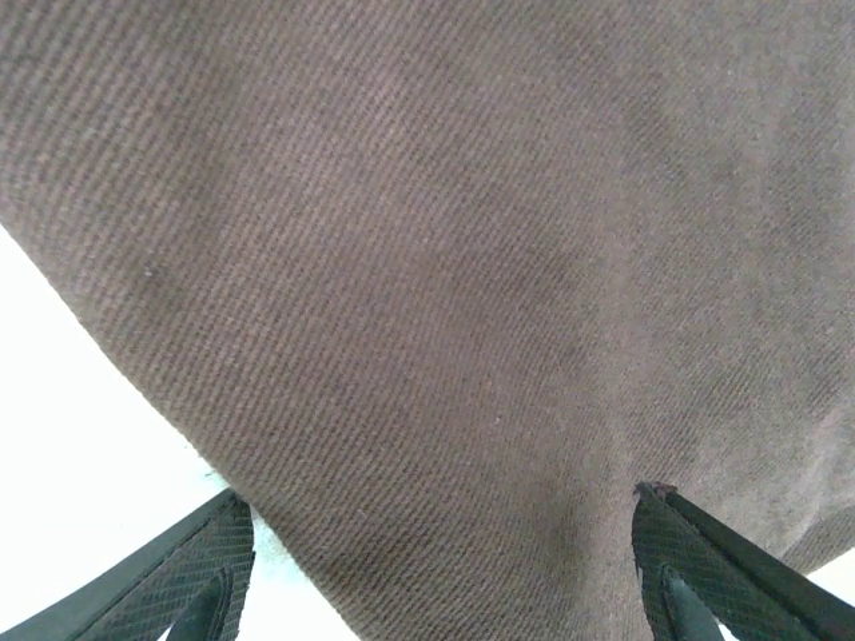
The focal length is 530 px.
To land the fingertips on the brown cloth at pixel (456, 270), translate the gripper 2 mm to the right, 40 mm up and 18 mm forward.
